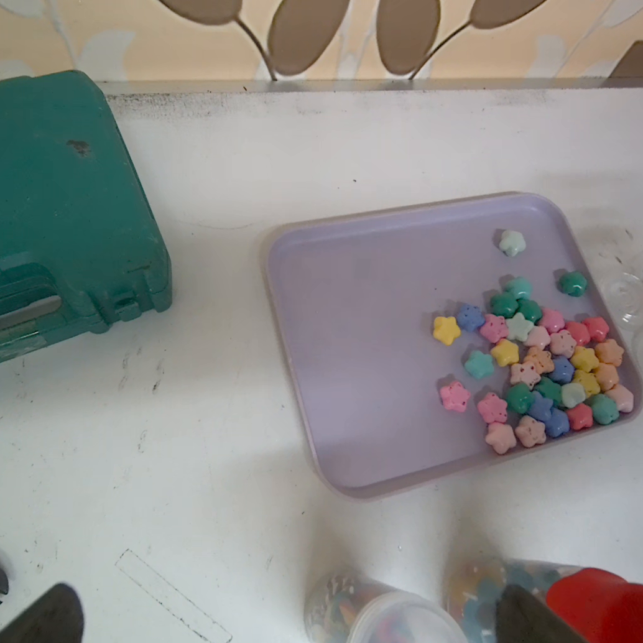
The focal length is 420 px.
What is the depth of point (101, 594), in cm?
27.1
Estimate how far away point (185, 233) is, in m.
0.357
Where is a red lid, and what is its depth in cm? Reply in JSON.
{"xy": [633, 623], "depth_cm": 18.7}
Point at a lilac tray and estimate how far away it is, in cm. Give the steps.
Location: (364, 275)
Endpoints: (414, 207), (481, 463)
Span in pixels = √((481 − 414)² + (463 − 207)²) = 265 px
Physical span ≈ 22.3 cm
Distance = focal length × physical span / span in pixels = 420 × 22.3 / 265 = 35.3 cm
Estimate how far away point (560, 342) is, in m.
0.364
